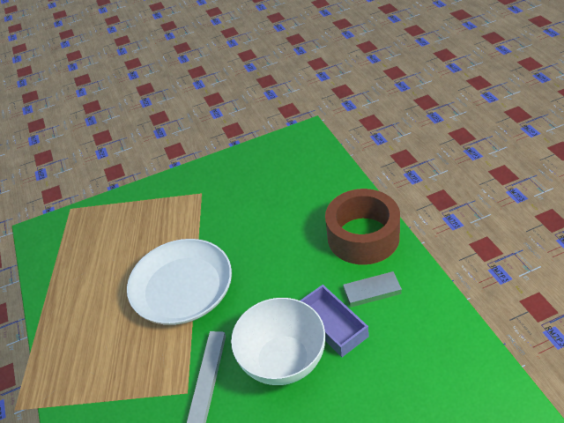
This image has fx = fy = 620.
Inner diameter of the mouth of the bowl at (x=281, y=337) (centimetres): 11
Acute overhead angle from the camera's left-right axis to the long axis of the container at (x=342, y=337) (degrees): 53
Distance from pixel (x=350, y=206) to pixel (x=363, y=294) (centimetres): 15
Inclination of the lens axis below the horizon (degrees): 45
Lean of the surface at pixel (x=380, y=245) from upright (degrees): 0
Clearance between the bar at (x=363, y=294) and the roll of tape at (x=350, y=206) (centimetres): 3
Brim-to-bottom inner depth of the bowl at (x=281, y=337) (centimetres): 5
